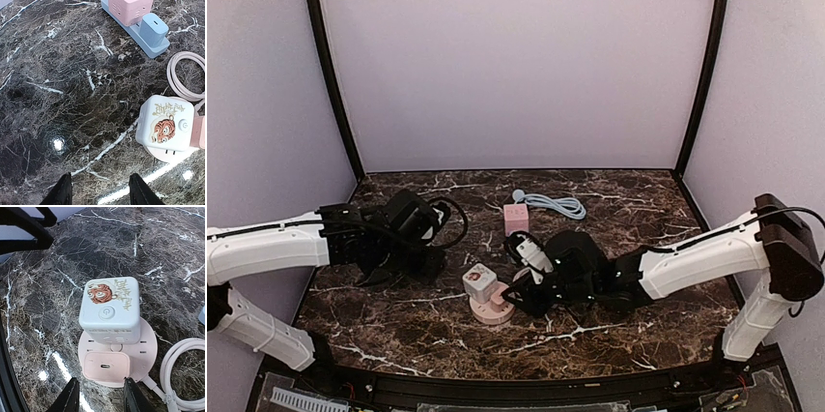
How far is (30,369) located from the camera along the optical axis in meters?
0.215

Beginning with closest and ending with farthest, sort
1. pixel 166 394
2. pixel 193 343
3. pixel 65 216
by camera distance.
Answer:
pixel 166 394 < pixel 193 343 < pixel 65 216

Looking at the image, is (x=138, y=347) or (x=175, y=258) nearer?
(x=138, y=347)

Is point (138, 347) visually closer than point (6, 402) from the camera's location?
Yes

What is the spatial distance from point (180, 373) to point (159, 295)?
0.414ft

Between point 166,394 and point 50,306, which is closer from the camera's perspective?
point 166,394

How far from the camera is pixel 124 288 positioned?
139 mm

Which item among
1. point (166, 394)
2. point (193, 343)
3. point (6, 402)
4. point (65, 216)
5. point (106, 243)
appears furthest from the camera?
point (65, 216)

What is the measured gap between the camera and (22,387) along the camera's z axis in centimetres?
20.2

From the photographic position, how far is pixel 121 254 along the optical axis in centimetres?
29.3

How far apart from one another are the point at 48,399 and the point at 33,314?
0.542 feet

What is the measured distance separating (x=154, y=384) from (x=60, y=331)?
16.6 centimetres

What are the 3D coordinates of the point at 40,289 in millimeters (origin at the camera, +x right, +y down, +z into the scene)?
(-137, -45, 301)

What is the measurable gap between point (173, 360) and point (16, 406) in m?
0.262

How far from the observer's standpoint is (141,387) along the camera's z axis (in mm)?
169

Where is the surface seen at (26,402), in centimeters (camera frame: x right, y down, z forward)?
(-12.7, 15.5, 18.7)

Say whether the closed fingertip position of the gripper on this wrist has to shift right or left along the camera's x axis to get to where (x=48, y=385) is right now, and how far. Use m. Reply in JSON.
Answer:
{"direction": "left", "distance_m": 0.084}

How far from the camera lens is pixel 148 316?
21.4 centimetres

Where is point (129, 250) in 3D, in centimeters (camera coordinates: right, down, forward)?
(5.8, -12.5, 29.3)

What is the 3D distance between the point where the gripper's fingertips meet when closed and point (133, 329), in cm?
5.5

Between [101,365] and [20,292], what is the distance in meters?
0.291

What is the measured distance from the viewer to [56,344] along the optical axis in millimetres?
227

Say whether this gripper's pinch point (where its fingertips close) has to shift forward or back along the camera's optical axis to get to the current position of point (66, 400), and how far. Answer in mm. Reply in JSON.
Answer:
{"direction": "back", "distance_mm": 29}

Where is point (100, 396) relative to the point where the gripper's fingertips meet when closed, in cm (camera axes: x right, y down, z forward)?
(-0.3, 6.5, 8.1)

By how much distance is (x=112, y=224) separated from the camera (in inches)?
14.40

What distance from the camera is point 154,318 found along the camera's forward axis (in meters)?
0.210

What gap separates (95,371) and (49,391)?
0.408ft
